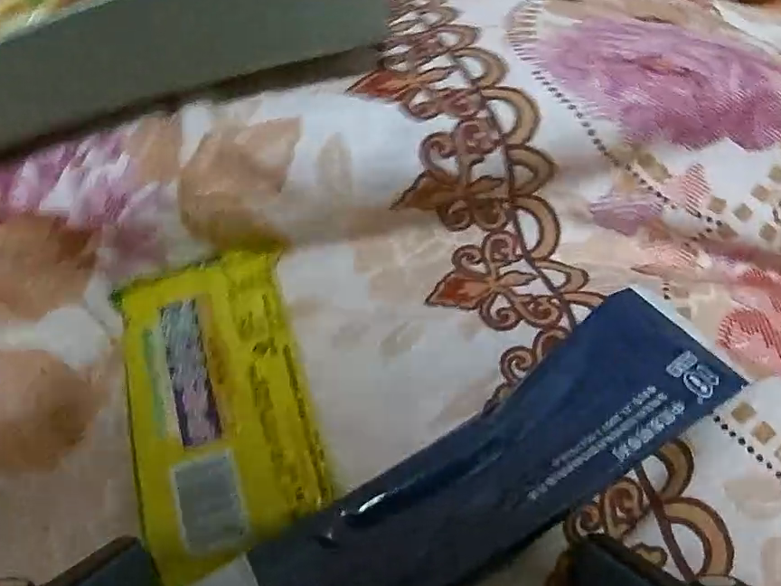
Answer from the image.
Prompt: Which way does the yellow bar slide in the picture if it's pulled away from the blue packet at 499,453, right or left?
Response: left

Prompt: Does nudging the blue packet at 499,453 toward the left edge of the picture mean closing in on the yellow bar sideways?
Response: yes

